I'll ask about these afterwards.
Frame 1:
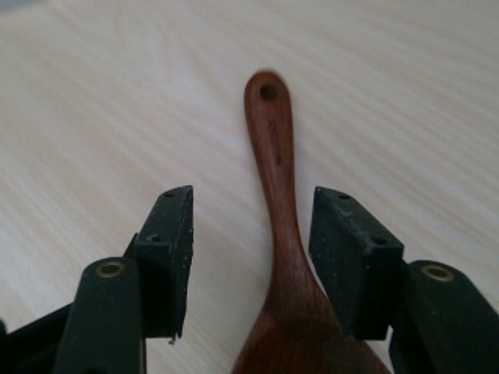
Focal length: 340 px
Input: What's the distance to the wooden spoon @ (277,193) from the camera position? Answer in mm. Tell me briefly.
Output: About 164 millimetres from the camera.
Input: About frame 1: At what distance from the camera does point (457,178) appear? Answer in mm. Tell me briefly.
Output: 182 millimetres.
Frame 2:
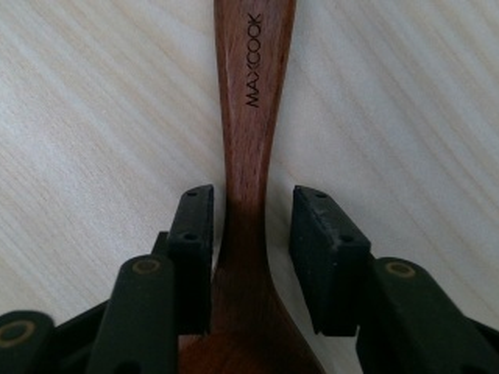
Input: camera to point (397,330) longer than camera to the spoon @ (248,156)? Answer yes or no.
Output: No.
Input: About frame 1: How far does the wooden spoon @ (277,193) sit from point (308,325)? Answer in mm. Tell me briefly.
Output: That's roughly 60 millimetres.
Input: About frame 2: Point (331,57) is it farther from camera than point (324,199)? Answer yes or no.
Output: Yes.
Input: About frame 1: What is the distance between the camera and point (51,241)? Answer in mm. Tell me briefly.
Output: The depth is 155 millimetres.
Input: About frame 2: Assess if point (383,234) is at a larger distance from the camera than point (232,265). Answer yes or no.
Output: Yes.
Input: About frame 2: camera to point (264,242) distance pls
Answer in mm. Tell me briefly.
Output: Somewhere near 92 millimetres.
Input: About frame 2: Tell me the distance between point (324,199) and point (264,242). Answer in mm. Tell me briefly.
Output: Close to 20 millimetres.
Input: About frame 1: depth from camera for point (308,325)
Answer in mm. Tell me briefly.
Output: That's 132 millimetres.
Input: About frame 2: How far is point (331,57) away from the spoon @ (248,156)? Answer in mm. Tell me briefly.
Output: ~50 millimetres
